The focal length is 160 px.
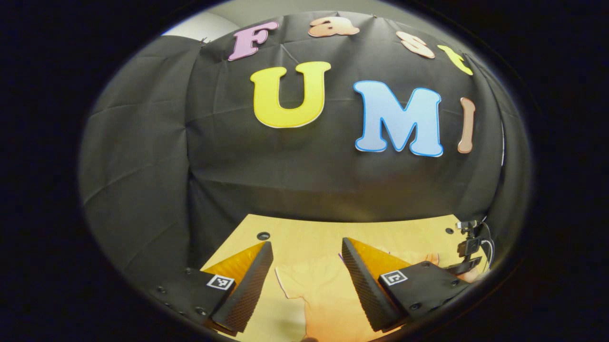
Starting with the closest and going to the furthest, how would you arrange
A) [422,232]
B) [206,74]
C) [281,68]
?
[422,232]
[281,68]
[206,74]

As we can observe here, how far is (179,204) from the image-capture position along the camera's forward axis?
69.1cm

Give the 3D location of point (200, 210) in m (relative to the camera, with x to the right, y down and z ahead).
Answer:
(-0.715, 0.283, 0.842)

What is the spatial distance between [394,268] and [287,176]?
2.025ft

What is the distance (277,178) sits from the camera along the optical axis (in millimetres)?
683

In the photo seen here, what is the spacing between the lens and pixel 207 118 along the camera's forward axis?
69.1 cm

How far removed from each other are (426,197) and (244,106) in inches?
40.58

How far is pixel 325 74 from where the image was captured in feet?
1.783

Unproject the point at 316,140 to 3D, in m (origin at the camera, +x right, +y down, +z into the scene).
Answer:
(0.050, -0.159, 0.616)

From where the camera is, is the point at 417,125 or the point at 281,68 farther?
the point at 281,68

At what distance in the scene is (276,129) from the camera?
0.636m

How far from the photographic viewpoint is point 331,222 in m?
0.696

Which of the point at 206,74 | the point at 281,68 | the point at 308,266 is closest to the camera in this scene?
the point at 308,266

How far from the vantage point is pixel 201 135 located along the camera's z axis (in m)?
0.717

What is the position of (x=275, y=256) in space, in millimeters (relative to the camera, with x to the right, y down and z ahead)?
(-104, 342, 475)

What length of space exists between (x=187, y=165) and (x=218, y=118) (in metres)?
0.409

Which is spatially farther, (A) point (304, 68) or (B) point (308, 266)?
(A) point (304, 68)

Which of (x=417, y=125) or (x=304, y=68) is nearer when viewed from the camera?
(x=417, y=125)

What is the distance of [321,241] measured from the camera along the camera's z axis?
561mm

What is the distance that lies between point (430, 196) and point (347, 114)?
1.968 ft

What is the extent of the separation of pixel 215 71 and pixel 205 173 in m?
0.751

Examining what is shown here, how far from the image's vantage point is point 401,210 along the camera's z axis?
610 mm

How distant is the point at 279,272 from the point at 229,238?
0.289 meters
